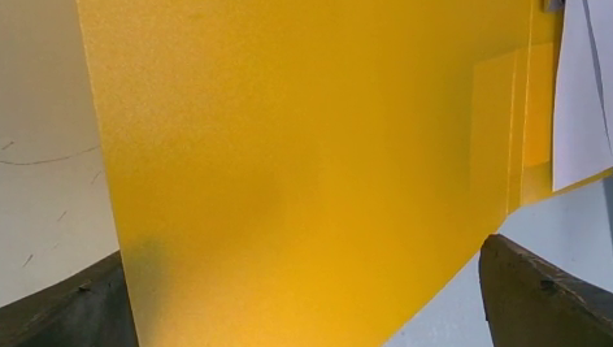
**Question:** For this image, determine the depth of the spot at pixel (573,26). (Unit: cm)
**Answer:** 31.0

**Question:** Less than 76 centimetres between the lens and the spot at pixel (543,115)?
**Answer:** yes

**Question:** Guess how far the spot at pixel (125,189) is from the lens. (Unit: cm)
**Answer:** 14.9

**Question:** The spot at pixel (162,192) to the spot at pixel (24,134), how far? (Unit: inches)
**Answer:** 2.1

